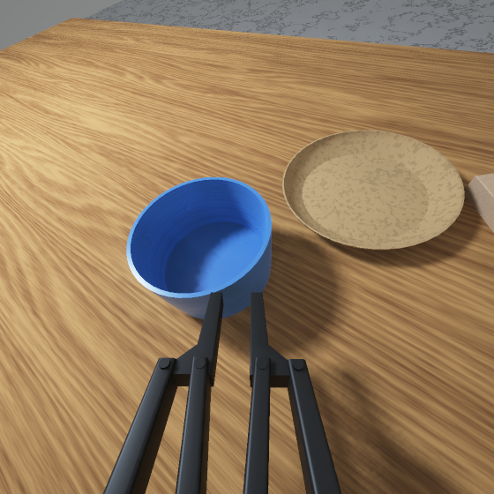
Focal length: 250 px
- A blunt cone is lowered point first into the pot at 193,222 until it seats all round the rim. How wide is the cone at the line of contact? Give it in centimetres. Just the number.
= 10.0
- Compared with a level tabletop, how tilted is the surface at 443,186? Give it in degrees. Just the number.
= 39
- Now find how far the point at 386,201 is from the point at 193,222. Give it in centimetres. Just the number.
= 18.2
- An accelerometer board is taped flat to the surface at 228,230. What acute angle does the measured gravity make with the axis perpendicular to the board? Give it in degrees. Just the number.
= 0
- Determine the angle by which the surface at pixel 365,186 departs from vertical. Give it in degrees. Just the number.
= 90
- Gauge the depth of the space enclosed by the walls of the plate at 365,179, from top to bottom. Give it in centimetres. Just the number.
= 1.6
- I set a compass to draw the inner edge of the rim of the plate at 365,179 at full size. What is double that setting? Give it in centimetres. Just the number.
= 14.9
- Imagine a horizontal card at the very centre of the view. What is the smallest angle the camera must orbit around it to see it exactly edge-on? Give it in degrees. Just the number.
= 56
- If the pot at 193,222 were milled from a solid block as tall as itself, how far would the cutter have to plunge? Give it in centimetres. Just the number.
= 5.1
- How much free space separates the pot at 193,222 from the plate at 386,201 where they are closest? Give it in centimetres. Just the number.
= 3.0
